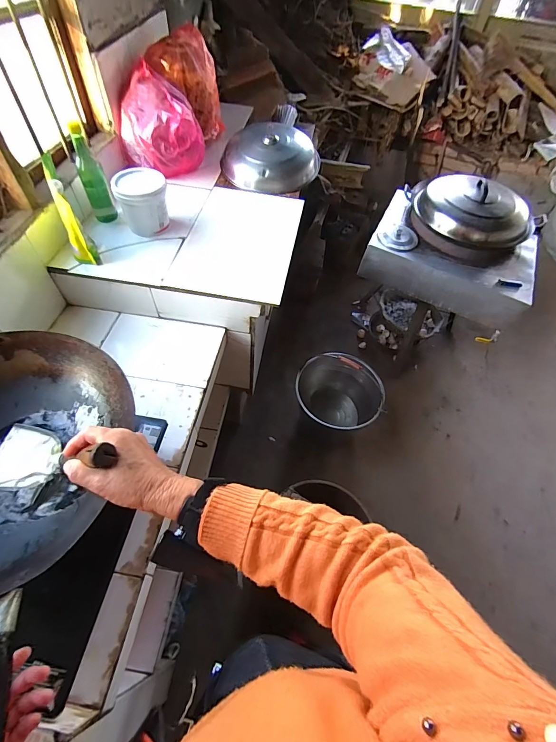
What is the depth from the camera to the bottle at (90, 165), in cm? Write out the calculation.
Opposite edges: (70, 121), (111, 222)
True span parallel to the image plane: about 28.7 cm
Span in the image = sqrt((111 - 70)^2 + (222 - 121)^2) = 109 px
Focal length: about 350 px
Distance = focal length * true span / span in the image = 350 * 28.7 / 109 = 92.2 cm
